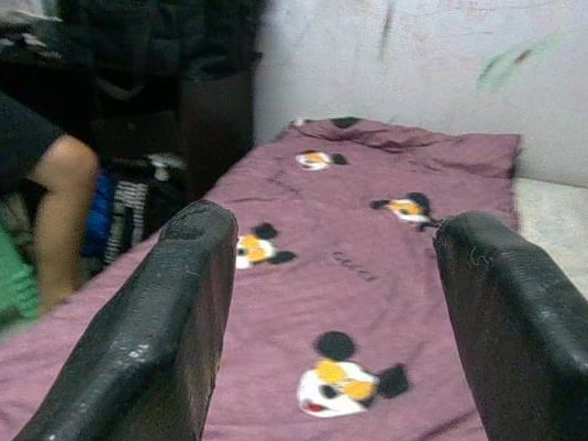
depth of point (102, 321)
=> 62 millimeters
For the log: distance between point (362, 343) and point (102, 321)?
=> 584 millimeters
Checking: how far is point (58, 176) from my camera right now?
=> 1011 millimeters
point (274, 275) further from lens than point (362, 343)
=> yes
